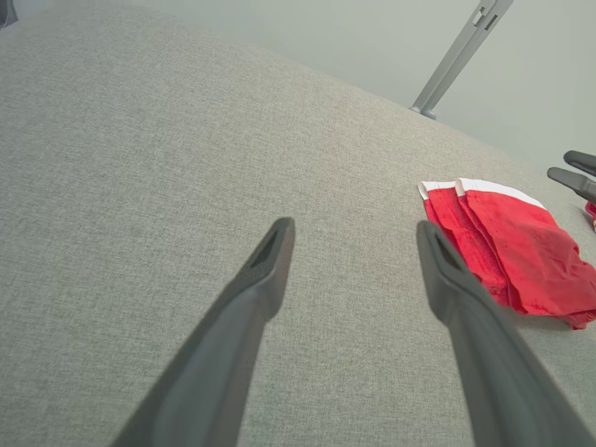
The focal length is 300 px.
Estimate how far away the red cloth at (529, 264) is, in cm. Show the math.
True size ≈ 19.4 cm
Opposite edges: (460, 179), (581, 328)
Apparent size = √((581 - 460)² + (328 - 179)²) = 192 px
Depth = focal length × true size / apparent size = 300 × 19.4 / 192 = 30.3 cm
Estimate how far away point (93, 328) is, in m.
0.16
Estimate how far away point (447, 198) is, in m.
0.32
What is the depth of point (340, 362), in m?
0.21
